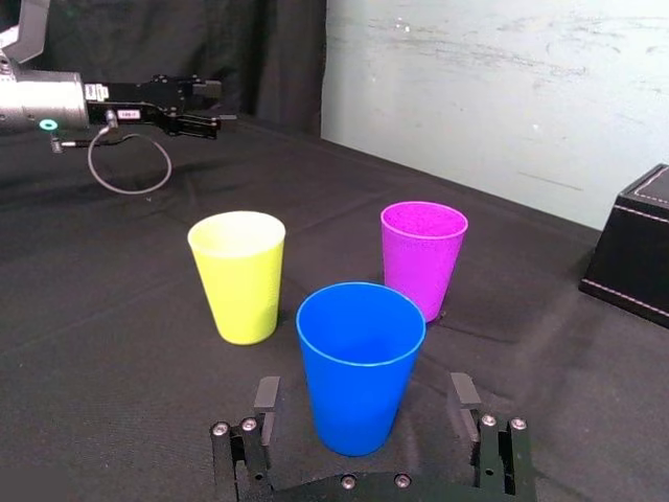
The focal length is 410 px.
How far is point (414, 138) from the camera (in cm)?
92.8
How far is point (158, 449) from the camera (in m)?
0.23
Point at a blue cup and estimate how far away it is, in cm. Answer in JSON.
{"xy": [360, 350], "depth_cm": 24.7}
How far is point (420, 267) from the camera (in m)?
0.29
